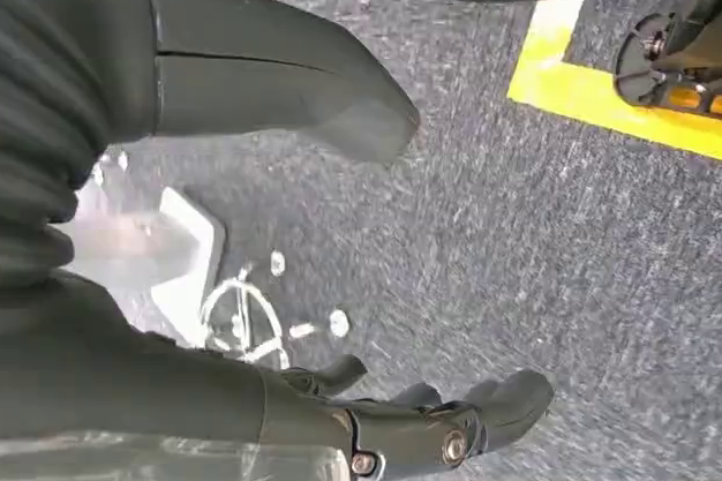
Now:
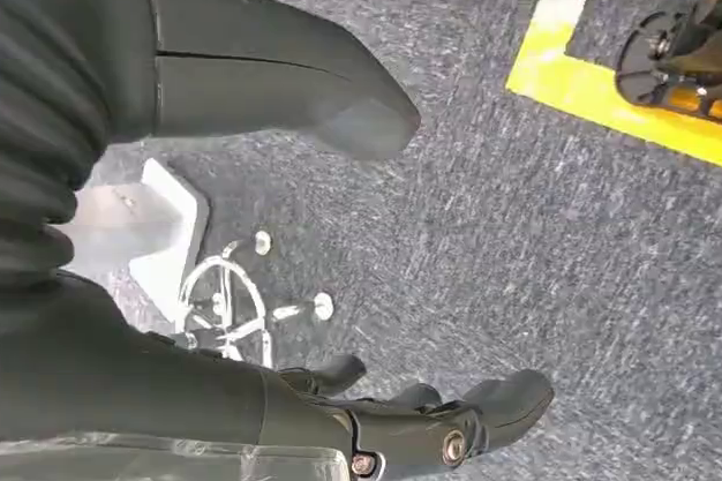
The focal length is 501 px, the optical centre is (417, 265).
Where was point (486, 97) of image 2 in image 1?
[488, 108]
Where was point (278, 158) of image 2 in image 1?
[289, 179]
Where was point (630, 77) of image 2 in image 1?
[628, 79]
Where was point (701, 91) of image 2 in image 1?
[700, 88]
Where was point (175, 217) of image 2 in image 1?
[193, 243]
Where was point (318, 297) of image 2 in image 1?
[334, 314]
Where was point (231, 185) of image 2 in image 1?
[245, 209]
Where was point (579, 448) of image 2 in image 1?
[600, 454]
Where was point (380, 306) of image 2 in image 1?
[394, 320]
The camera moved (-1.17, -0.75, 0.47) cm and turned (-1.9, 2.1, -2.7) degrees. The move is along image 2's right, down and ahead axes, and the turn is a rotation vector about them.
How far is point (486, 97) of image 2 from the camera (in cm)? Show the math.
In image 1: (488, 108)
Lens distortion: small
Corrected for the turn = (488, 108) rotated by (1.9, -2.1, 2.7) degrees = (478, 93)
Shift in x = 478 - 486 = -8 px, too small to triangulate
Depth ≈ 71.6 cm
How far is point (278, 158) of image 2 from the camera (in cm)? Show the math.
In image 1: (289, 179)
Lens distortion: small
Corrected for the turn = (289, 179) rotated by (1.9, -2.1, 2.7) degrees = (273, 154)
Shift in x = 273 - 278 = -5 px, too small to triangulate
Depth ≈ 99.7 cm
